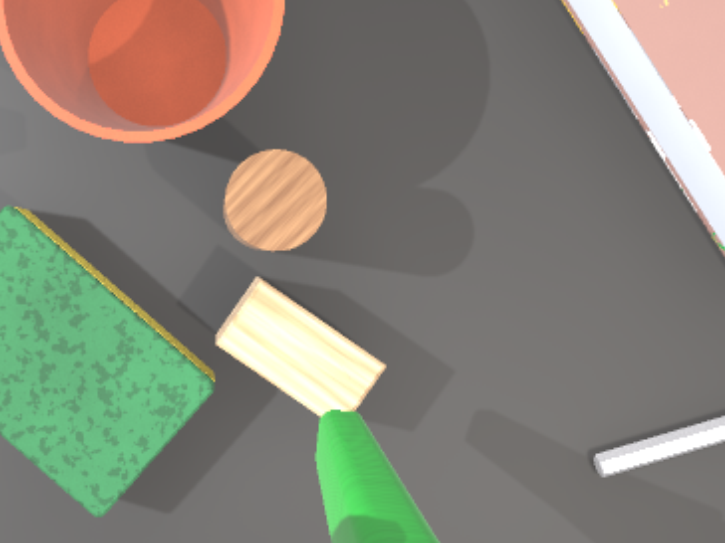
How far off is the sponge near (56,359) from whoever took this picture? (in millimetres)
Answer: 350 millimetres
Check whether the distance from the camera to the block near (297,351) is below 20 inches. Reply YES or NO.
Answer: YES
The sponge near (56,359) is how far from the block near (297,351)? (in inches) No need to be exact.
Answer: 3 inches
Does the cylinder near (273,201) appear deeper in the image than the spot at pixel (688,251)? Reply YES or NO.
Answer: NO
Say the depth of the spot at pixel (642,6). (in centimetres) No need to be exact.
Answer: 37 centimetres
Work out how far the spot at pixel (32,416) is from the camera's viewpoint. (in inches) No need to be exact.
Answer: 14 inches
